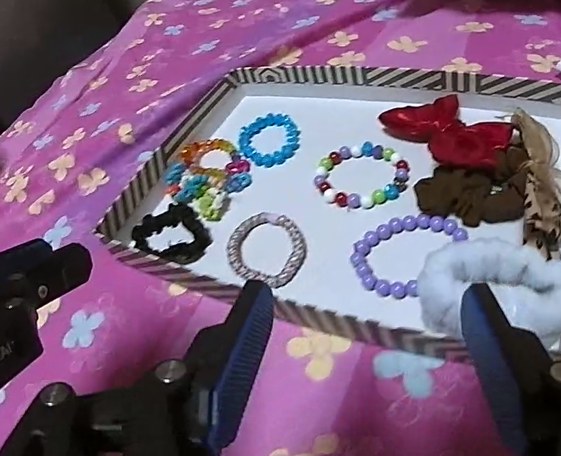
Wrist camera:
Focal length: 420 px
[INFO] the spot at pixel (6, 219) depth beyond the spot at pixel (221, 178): 4.0 in.
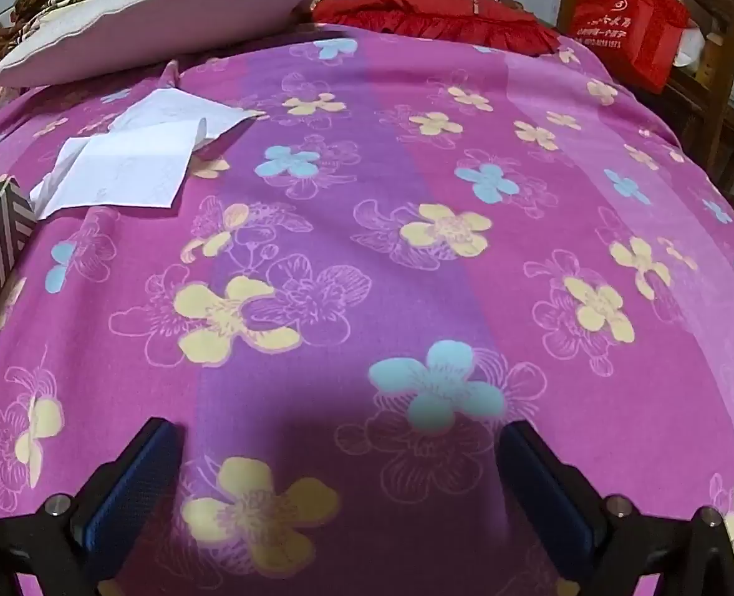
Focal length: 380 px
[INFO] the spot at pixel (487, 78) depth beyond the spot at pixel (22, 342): 7.0 in.
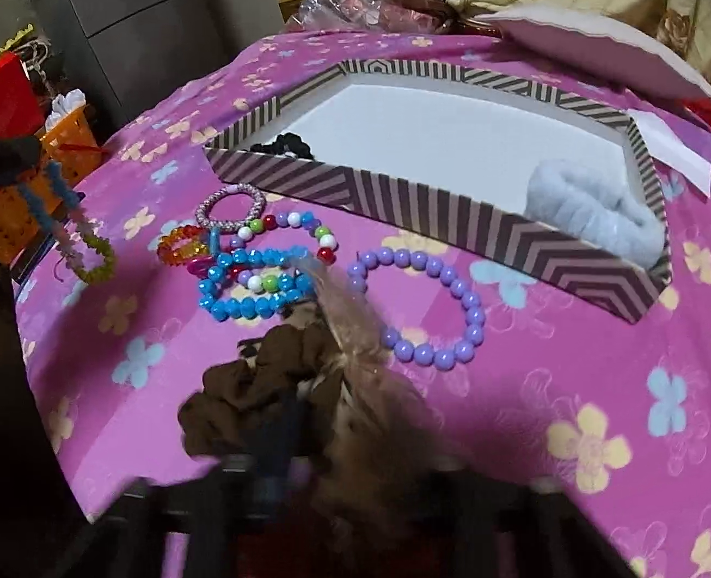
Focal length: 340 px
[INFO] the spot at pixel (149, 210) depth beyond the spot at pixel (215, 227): 3.0 in.
